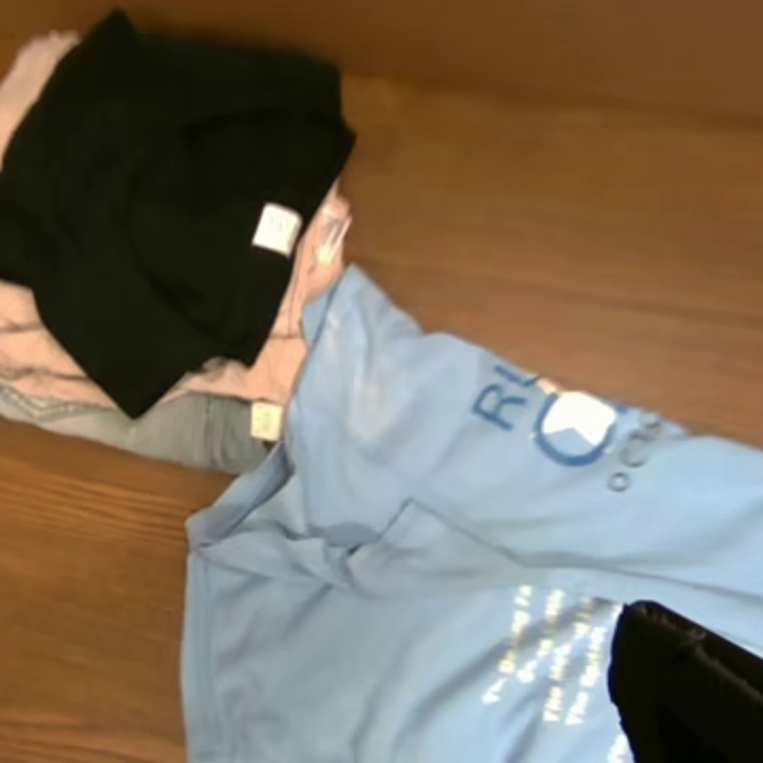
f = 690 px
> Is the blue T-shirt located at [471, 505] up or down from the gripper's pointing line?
down
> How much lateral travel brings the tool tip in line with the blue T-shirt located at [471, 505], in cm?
13.1 right
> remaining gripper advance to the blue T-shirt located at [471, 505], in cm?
33.3
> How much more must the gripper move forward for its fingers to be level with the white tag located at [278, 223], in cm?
37.5
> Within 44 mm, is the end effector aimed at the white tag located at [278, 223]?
yes
